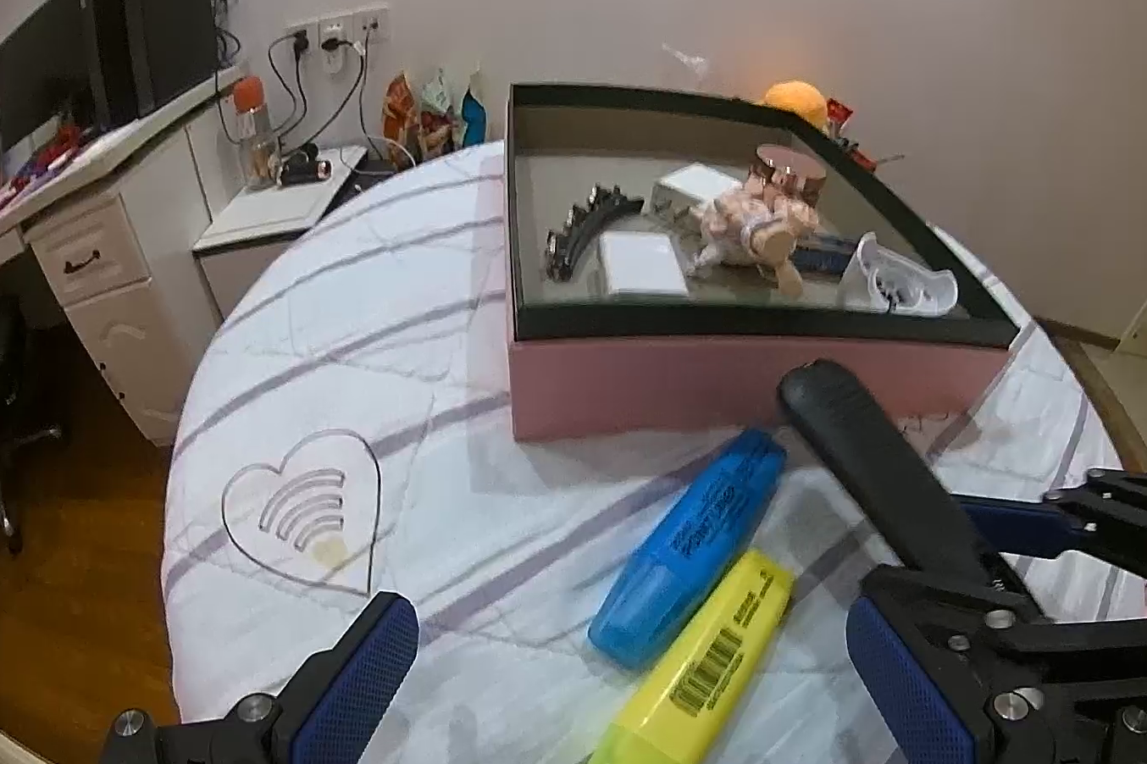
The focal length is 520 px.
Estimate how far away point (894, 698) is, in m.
0.083
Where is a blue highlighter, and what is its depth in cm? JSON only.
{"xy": [689, 550], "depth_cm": 15.9}
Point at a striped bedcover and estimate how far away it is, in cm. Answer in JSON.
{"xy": [404, 362], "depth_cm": 20.4}
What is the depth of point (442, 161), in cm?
33.5
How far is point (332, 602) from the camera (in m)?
0.140
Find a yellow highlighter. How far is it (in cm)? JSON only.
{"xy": [684, 693], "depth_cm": 12.9}
